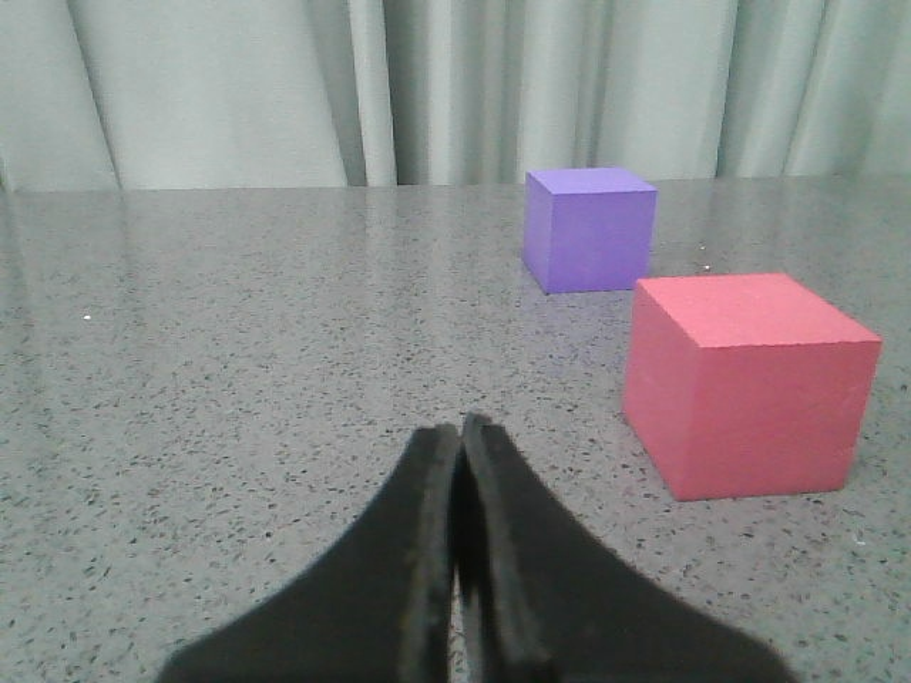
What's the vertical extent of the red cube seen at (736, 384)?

around 5.9 centimeters

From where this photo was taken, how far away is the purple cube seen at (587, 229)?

around 39.2 centimeters

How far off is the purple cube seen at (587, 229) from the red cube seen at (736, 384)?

around 18.4 centimeters

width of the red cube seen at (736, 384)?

around 8.4 centimeters

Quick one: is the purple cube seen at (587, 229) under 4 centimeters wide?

no

